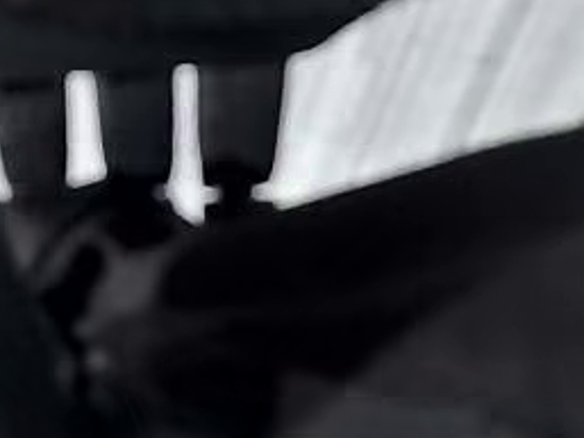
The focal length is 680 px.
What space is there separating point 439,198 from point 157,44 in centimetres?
4.4

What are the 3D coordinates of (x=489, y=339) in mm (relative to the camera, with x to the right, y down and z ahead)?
(22, 14, 90)

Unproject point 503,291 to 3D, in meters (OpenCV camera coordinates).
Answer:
(0.024, 0.009, 0.092)

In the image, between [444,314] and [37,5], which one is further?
[444,314]

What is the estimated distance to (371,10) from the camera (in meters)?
0.07

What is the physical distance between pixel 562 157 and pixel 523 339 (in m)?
0.02

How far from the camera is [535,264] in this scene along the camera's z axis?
0.304 feet

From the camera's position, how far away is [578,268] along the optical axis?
0.09 meters

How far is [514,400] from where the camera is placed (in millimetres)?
88

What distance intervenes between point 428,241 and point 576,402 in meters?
0.02

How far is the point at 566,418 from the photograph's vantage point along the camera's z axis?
0.09 meters

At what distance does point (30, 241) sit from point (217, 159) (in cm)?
3.8

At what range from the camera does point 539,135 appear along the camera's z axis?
0.10 metres

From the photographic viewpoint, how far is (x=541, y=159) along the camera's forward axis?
0.10 m

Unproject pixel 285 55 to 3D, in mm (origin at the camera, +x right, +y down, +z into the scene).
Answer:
(-1, -22, 92)

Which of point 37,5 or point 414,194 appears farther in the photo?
point 414,194

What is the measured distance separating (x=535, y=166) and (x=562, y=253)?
12 millimetres

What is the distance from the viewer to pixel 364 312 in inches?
3.57

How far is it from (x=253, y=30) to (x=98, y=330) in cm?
4.5

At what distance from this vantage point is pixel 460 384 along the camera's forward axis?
8.8cm
